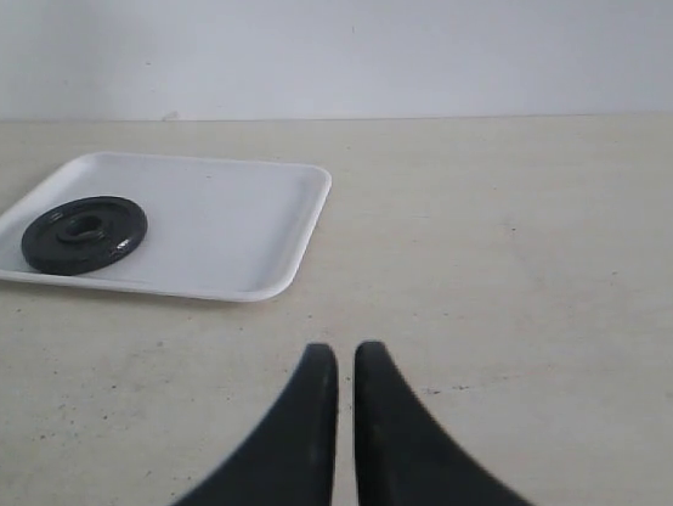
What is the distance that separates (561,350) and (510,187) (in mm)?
203

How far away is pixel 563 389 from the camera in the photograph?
0.342 metres

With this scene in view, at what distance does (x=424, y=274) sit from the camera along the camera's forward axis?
434 millimetres

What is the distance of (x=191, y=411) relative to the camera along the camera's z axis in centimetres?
34.2

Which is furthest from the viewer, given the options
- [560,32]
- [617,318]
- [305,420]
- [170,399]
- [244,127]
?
[244,127]

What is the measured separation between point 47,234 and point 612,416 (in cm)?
41.3

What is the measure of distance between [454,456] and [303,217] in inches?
17.01

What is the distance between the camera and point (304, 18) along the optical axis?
605mm

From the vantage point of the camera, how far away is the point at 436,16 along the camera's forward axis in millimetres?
595

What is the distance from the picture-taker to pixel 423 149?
60.6 centimetres

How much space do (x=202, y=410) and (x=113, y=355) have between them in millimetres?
78

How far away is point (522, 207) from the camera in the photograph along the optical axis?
0.503 m

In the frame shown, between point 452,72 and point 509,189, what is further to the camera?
point 452,72

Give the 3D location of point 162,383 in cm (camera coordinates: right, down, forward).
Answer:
(-10.2, 7.6, 36.0)

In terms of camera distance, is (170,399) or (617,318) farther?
(617,318)

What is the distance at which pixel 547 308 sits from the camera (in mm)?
398

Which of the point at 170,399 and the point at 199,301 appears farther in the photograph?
the point at 199,301

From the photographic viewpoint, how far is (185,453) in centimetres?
32.0

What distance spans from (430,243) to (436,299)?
0.068 m

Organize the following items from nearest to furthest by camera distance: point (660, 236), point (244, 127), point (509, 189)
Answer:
point (660, 236) < point (509, 189) < point (244, 127)

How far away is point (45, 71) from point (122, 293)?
365 millimetres

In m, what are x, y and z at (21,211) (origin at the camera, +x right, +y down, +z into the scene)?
(-0.271, -0.037, 0.524)

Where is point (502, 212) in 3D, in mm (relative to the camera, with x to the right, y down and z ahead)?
(139, -34, 499)
